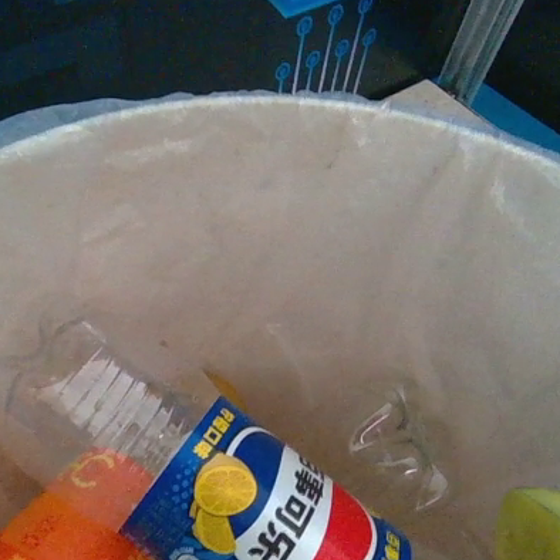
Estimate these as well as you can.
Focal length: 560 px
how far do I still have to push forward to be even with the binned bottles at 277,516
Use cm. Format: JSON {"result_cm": 4.7}
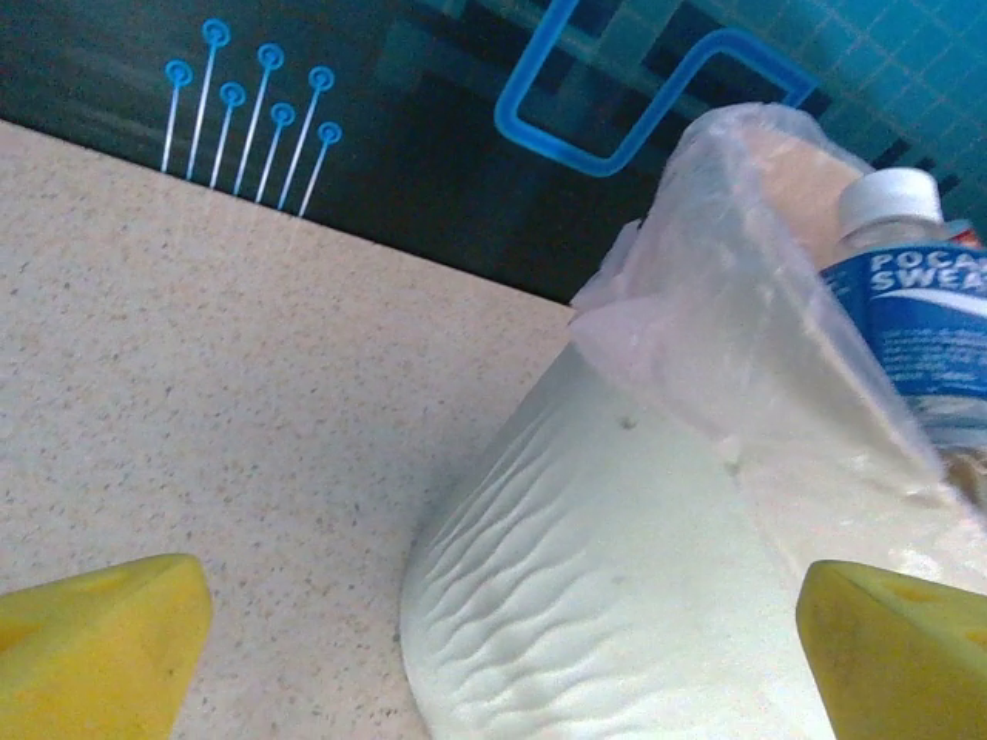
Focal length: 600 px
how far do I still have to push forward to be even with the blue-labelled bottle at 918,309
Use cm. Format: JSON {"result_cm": 9.1}
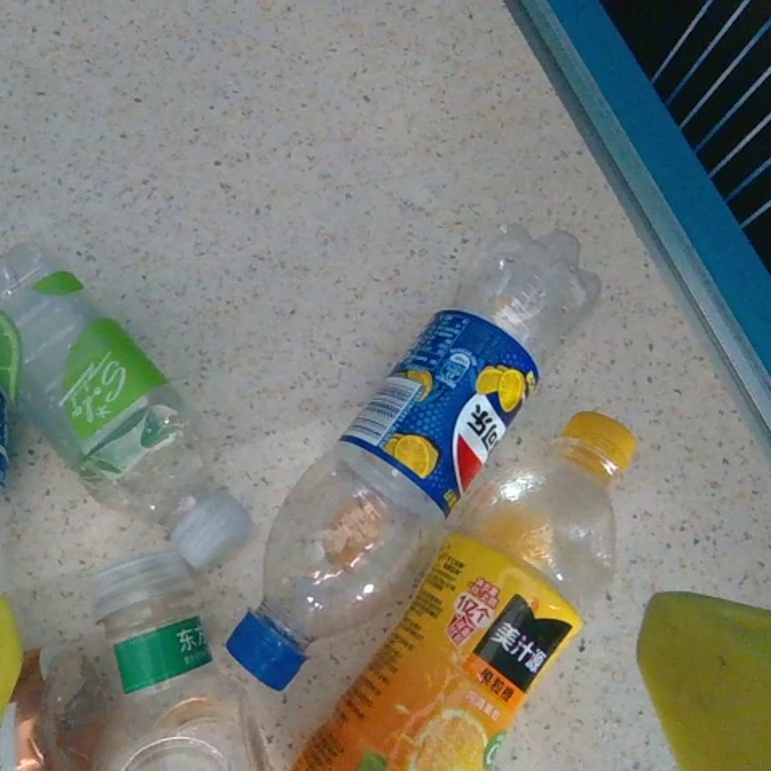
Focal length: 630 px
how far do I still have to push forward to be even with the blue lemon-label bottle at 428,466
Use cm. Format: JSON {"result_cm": 14.3}
